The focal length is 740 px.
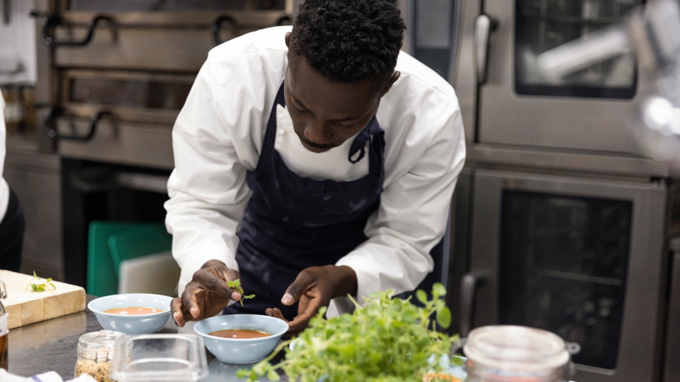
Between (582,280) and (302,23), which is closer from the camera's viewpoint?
(302,23)

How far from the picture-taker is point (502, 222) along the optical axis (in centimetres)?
224

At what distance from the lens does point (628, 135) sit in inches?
79.8

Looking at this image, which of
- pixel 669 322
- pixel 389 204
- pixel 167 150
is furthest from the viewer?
pixel 167 150

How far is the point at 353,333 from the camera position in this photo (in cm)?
77

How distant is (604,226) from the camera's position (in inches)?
82.7

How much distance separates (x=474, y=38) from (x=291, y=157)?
35.1 inches

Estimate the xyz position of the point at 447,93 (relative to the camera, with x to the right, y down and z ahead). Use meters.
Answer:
(0.23, -0.21, 1.57)

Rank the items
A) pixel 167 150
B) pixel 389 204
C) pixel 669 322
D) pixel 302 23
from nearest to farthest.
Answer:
pixel 302 23
pixel 389 204
pixel 669 322
pixel 167 150

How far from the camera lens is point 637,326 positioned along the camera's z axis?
2.05 metres

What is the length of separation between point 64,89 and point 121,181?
0.46 m

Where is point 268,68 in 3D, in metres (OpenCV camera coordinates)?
(-0.15, -0.25, 1.50)

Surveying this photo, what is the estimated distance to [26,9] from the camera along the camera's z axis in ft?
12.0

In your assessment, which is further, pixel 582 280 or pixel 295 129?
pixel 582 280

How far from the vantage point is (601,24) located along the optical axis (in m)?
2.05

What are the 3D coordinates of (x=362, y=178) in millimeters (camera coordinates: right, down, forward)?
(48, -26, 1555)

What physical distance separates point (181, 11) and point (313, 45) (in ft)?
5.41

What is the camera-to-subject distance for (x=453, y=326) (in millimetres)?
2348

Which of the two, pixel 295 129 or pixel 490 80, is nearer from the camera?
pixel 295 129

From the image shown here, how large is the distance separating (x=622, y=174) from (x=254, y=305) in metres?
1.10

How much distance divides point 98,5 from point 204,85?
166 cm

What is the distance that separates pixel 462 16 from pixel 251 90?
940mm

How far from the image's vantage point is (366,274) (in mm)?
1481
